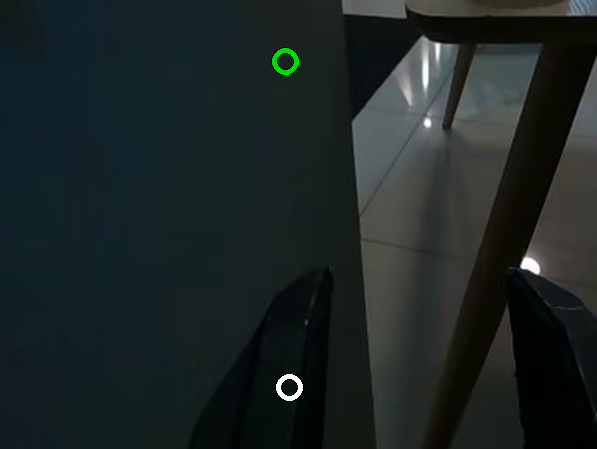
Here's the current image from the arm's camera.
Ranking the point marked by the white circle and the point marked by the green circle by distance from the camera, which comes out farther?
The point marked by the green circle.

